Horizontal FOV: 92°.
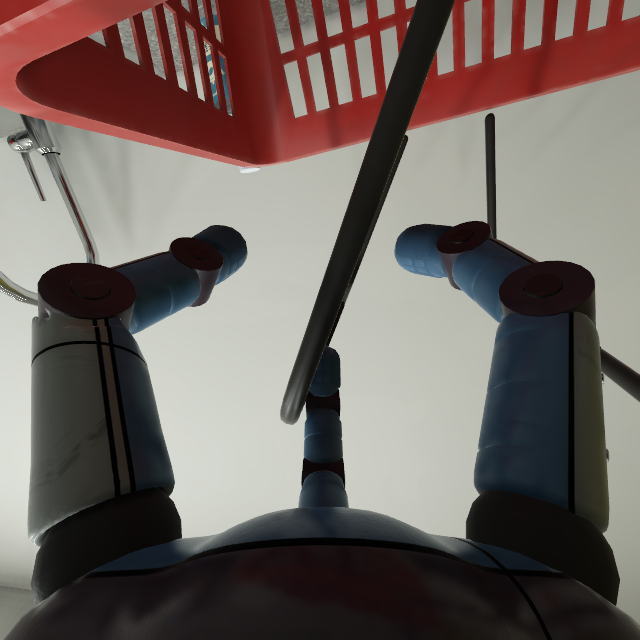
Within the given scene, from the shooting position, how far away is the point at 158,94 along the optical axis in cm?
19.4

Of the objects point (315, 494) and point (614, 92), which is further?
point (614, 92)

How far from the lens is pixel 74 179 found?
685 millimetres

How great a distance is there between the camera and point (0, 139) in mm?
687

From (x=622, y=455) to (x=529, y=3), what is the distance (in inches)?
33.41

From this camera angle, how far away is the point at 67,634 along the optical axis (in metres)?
0.032

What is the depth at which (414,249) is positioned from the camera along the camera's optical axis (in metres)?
0.109

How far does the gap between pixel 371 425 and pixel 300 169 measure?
594 mm

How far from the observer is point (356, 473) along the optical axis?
0.824 m

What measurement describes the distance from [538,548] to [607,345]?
0.753 meters

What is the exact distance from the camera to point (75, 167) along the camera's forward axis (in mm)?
675

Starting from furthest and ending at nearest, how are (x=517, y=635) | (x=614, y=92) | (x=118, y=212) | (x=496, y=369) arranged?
1. (x=118, y=212)
2. (x=614, y=92)
3. (x=496, y=369)
4. (x=517, y=635)

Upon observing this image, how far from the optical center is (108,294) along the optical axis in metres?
0.069

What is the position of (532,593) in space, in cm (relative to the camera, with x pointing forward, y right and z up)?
(3.4, 2.3, -3.0)

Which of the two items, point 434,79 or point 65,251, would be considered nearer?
point 434,79

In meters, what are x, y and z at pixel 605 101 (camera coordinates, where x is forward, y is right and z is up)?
(0.468, 0.432, 0.331)

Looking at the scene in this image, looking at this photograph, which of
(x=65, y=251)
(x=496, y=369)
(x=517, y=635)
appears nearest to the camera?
(x=517, y=635)

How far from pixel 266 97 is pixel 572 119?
0.485 metres

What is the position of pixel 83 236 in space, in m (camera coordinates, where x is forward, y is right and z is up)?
(0.637, -0.487, 0.172)

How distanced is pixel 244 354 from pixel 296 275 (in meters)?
0.246

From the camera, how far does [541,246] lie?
553 millimetres

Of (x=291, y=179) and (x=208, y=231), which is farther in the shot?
(x=291, y=179)

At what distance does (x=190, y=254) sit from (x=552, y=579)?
0.333 ft
